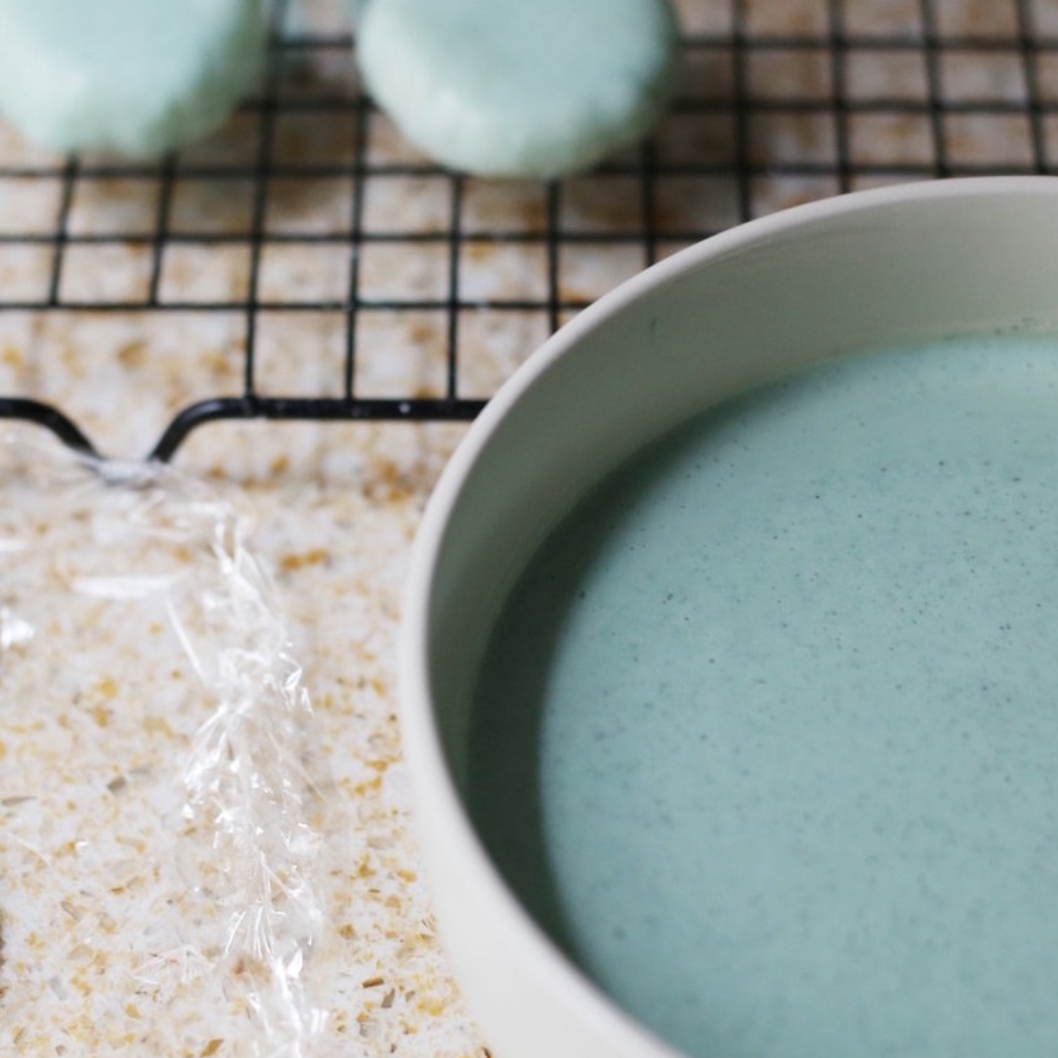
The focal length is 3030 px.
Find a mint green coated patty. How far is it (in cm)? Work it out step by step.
Pixel: (520, 52)
Endpoints: (358, 52), (675, 48)
Size in the image = √((675 - 358)² + (52 - 48)²) = 317 px
Physical size ≈ 4.6 cm
Distance = focal length × physical size / size in the image = 3030 × 4.6 / 317 = 44.0 cm
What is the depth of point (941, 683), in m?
0.35
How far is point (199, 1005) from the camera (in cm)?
37.3
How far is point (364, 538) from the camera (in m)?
0.42
